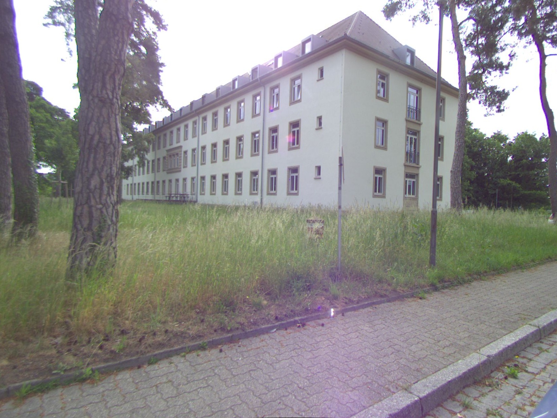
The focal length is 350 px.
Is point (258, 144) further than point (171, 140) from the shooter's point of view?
No

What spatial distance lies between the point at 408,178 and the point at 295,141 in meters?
9.63

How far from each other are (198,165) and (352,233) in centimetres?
3851

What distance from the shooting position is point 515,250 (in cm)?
859

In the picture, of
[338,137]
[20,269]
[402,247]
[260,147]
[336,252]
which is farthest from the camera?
[260,147]

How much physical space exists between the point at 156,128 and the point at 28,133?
164ft

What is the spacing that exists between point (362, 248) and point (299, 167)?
20.7 m

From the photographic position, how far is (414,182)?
28.6 m

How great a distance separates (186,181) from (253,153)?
1684cm

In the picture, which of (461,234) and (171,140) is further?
(171,140)

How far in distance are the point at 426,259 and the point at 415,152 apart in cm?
2365

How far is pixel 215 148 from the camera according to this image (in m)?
39.3

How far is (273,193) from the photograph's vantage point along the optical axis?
96.8 ft

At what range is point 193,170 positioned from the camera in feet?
144

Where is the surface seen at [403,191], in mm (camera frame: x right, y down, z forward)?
(10037, -1346, 27206)

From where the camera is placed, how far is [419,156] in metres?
28.3

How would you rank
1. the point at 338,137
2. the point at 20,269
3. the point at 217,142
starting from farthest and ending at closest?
the point at 217,142 > the point at 338,137 > the point at 20,269

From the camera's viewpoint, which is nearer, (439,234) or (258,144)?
(439,234)

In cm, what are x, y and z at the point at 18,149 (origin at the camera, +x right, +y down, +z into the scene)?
(-532, -117, 734)

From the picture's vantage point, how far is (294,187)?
27374 mm

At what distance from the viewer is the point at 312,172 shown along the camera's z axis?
25.4m

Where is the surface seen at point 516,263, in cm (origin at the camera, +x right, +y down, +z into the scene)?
(547, 121, 769)

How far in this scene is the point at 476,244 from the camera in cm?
825
